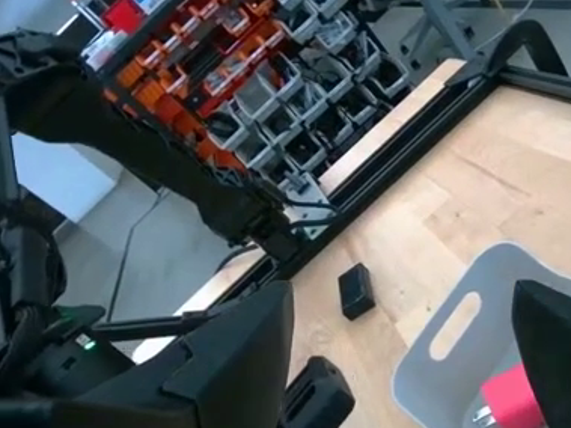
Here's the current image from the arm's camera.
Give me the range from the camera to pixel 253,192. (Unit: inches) 24 inches
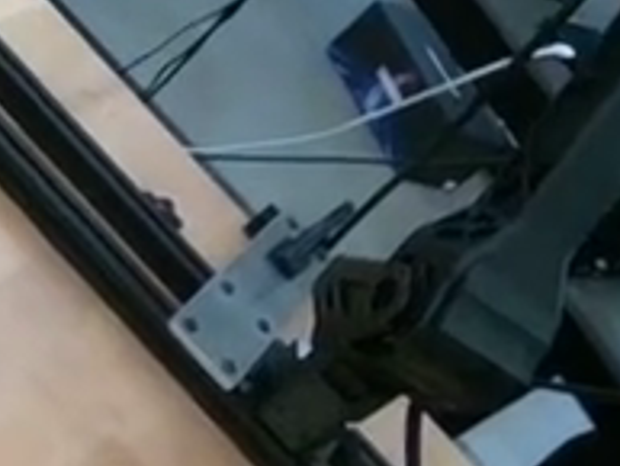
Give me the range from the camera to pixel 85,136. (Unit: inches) 25 inches
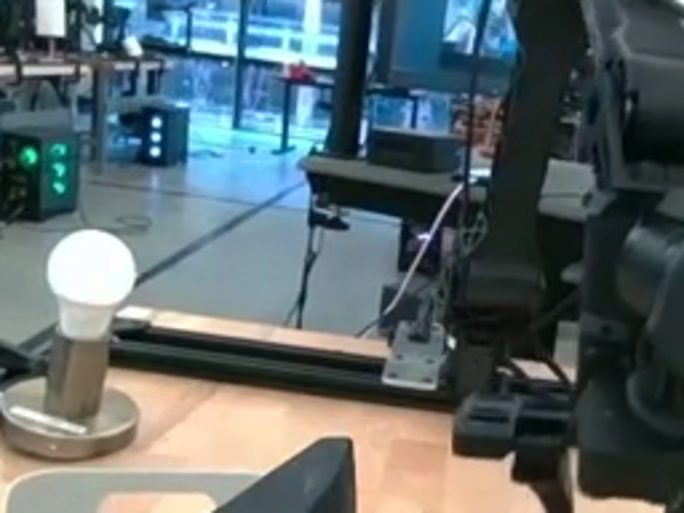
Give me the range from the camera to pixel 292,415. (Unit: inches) 29 inches
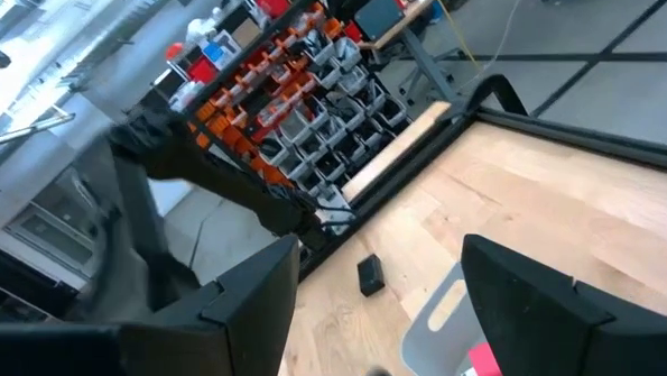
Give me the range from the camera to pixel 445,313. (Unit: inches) 15 inches
